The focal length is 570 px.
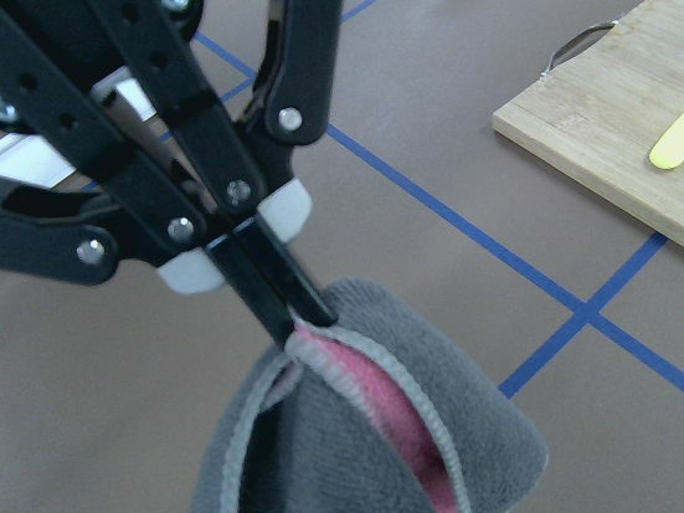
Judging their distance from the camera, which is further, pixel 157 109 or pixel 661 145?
pixel 661 145

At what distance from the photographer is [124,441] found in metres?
0.385

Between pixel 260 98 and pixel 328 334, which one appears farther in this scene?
pixel 328 334

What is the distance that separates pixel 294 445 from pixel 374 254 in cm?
29.1

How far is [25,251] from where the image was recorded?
121 mm

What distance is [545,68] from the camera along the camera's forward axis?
507 millimetres

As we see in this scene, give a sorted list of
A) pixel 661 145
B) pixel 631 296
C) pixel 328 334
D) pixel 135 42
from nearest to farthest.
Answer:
pixel 135 42 < pixel 328 334 < pixel 631 296 < pixel 661 145

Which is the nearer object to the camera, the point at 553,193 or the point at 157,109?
the point at 157,109

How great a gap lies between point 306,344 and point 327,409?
0.057ft

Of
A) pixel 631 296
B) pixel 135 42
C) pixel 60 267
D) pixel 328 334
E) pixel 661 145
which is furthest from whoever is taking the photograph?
pixel 661 145

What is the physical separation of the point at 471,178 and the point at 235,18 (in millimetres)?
373

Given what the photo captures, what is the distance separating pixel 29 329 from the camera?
0.460 m

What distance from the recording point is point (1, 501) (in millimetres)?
380

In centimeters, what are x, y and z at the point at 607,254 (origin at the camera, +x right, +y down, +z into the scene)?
(18.2, -0.2, 38.9)

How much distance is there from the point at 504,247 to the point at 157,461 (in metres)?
0.276

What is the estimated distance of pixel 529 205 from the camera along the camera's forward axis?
0.426m

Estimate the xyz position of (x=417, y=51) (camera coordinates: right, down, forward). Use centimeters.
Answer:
(7.4, -19.9, 55.9)

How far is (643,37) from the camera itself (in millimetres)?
481

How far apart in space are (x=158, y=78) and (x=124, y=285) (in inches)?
15.36

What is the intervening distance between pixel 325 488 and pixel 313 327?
3.9 cm

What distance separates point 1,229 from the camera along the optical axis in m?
0.118

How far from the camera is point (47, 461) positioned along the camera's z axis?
0.389m

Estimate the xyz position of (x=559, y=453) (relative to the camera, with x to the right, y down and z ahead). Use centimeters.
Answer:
(12.3, 11.2, 32.1)
